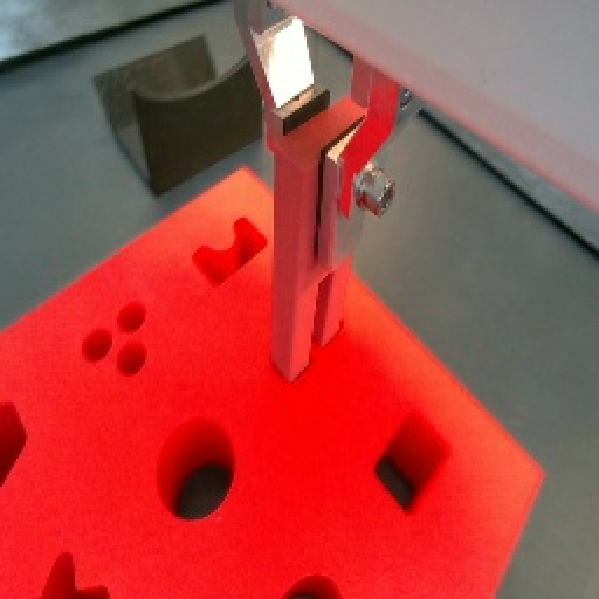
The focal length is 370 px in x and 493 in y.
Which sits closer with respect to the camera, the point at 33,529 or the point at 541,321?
the point at 33,529

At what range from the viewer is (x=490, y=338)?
27.4 cm

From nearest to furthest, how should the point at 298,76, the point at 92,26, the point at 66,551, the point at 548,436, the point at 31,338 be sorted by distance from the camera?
1. the point at 298,76
2. the point at 66,551
3. the point at 31,338
4. the point at 548,436
5. the point at 92,26

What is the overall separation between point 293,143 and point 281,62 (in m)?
0.019

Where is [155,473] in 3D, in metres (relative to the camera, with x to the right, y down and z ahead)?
(-0.061, 0.058, 0.164)

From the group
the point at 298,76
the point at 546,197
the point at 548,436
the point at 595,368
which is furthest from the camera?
the point at 546,197

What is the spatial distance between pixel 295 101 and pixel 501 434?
0.158 meters

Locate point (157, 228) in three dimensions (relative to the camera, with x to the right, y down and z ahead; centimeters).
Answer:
(-8.5, -3.5, 23.2)

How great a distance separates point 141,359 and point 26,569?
0.081 meters

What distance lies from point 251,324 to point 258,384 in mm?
29

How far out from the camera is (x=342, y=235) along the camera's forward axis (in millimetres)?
134

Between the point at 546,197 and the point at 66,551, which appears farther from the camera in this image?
the point at 546,197

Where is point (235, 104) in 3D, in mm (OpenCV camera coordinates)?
(-51, -132, 324)

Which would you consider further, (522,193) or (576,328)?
(522,193)

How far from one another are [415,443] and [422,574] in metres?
0.055

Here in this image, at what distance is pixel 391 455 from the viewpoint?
0.218 m

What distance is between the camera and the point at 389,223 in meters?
0.324

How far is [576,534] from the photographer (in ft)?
0.697

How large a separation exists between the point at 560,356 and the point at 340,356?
188 mm

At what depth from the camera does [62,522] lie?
15.2cm

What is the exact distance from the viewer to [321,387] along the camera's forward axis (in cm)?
19.0

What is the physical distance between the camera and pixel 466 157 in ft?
1.241

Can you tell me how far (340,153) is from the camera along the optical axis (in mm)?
116
